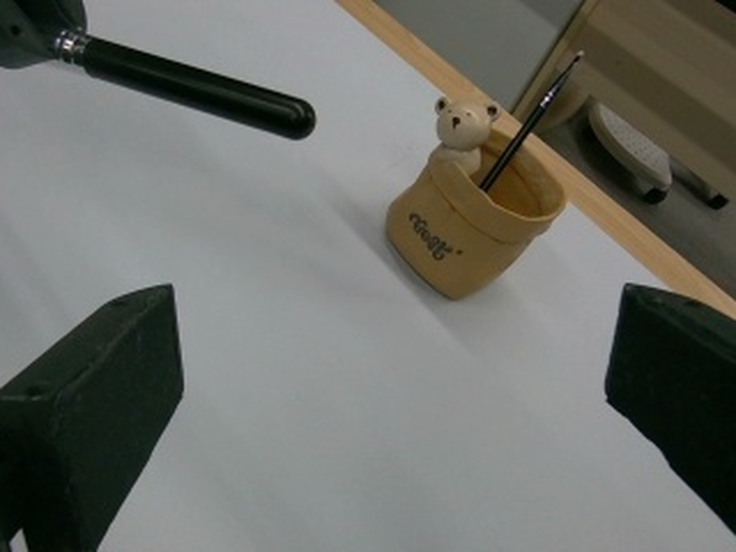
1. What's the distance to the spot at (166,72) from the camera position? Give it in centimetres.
14.5 cm from the camera.
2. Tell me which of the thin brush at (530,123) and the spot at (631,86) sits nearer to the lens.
That's the thin brush at (530,123).
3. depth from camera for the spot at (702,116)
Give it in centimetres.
Estimated at 125.9 cm.
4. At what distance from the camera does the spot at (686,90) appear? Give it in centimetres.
Close to 125.6 cm.
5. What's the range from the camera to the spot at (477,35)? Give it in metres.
I'd estimate 1.465 m.
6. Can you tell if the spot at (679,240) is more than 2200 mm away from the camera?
No.
